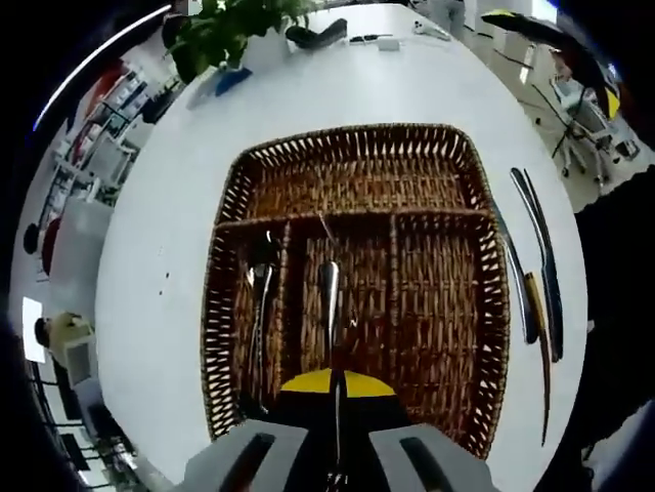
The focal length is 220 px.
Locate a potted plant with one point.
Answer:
(220, 29)

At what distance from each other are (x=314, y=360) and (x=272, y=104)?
41.1 centimetres

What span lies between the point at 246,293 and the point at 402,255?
15.9 centimetres

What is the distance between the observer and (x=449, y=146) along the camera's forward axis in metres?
0.179

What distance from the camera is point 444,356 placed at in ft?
0.522

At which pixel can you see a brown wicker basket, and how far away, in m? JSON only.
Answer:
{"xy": [353, 131], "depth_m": 0.182}

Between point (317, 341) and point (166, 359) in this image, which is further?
point (166, 359)

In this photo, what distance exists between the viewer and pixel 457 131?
15.4cm

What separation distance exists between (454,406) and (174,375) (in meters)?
0.362

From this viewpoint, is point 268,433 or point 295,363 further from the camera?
point 295,363

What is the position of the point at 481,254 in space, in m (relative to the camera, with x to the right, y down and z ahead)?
(0.125, -0.010, 0.162)

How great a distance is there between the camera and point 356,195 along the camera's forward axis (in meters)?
0.209

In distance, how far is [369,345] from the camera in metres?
0.175

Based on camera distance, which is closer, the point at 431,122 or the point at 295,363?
the point at 295,363

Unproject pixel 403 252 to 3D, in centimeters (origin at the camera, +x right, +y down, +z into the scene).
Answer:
(5.7, -1.2, 18.6)

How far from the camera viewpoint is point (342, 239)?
19.9 cm

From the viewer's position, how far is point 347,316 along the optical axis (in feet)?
0.603

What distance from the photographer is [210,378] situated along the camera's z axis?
6.36 inches

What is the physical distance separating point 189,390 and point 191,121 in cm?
62.8

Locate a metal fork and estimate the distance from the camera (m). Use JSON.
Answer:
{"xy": [329, 287], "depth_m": 0.187}
